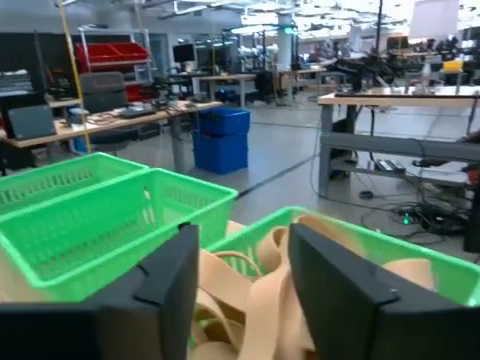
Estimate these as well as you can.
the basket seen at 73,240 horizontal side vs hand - left
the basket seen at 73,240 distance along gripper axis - 14.8 cm
